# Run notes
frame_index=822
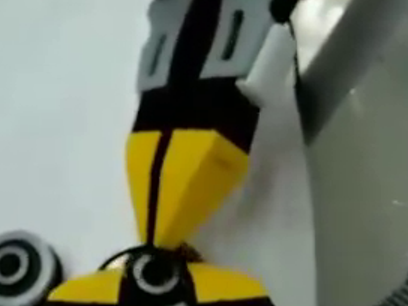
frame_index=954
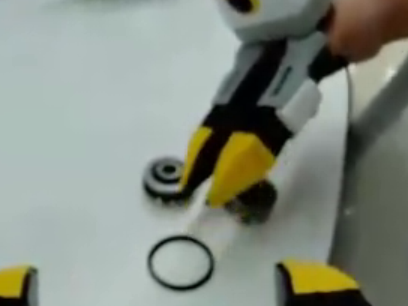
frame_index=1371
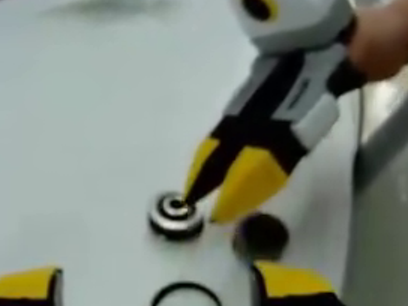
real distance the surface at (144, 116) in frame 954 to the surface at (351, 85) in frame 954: 0.334 m
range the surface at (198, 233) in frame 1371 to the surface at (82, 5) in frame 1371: 0.845 m
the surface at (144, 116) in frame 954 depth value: 0.349 m
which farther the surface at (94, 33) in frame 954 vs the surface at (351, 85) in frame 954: The surface at (94, 33) in frame 954
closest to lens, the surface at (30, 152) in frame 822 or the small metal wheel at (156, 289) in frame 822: The small metal wheel at (156, 289) in frame 822
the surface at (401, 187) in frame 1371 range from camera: 0.288 m
